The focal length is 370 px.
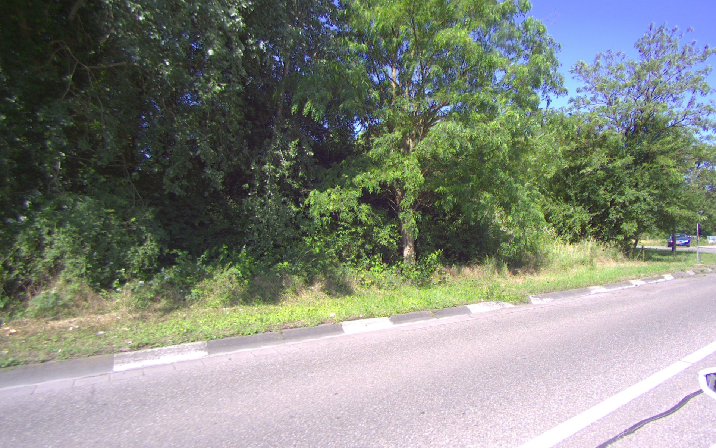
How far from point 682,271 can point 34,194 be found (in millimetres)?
21573

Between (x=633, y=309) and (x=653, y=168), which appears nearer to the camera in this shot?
(x=633, y=309)

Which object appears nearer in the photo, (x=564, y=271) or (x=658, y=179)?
(x=564, y=271)

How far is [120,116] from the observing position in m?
8.54

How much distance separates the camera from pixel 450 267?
497 inches

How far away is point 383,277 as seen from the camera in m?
10.0

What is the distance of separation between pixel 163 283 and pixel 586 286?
1091 centimetres

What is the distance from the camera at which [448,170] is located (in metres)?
12.4

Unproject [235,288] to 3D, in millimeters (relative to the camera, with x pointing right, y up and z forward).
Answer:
(-2832, -1334, 8327)

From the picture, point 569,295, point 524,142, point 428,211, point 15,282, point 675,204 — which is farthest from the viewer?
point 675,204

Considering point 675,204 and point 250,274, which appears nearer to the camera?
point 250,274

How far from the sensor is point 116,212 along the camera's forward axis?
8.12 m

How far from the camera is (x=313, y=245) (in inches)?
396

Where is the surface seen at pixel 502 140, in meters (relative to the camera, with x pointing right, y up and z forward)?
(3.81, 2.23, 9.87)

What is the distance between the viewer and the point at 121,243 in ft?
25.7

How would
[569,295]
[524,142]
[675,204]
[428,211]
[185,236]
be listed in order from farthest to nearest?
[675,204] > [428,211] > [524,142] > [185,236] > [569,295]

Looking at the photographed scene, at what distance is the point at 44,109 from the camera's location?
731 centimetres

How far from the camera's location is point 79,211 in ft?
23.9

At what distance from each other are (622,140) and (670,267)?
8422 millimetres

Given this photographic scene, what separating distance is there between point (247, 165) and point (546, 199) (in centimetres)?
1747

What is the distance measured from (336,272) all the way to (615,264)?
42.5ft

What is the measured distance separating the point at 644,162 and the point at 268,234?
19.4 metres

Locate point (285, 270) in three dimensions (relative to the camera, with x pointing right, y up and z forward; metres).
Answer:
(-1.88, -1.04, 9.16)
